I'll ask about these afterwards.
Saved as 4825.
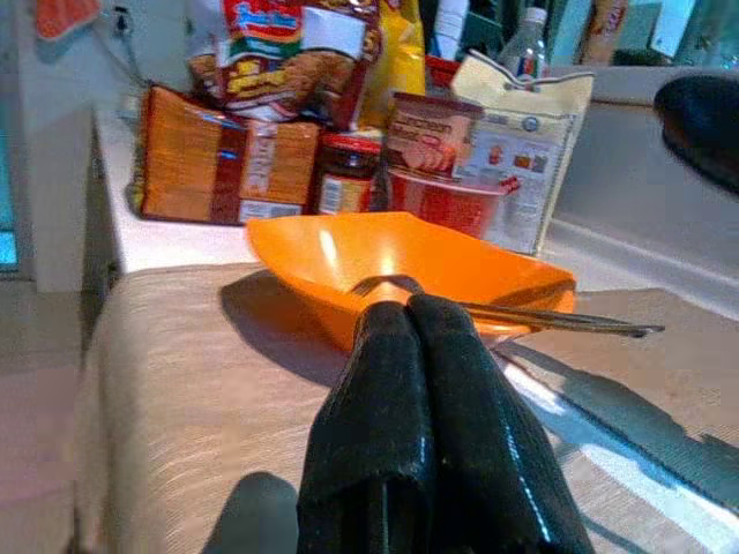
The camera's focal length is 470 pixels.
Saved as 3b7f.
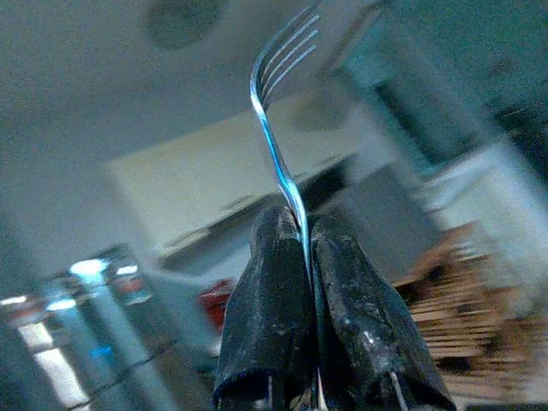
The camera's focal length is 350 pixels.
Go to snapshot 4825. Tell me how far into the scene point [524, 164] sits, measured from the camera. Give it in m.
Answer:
0.543 metres.
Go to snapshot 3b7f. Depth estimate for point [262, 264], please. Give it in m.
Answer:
0.070 metres.
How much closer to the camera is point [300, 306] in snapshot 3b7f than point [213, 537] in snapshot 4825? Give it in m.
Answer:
0.089 metres.
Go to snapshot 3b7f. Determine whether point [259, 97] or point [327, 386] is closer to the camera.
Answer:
Point [327, 386].
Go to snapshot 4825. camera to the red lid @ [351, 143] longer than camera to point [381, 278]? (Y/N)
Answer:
Y.
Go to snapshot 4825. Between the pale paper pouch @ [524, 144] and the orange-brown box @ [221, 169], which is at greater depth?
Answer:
The pale paper pouch.
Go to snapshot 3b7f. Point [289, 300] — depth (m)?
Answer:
0.063 metres.
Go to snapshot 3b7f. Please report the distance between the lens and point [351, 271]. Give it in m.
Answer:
0.068 metres.
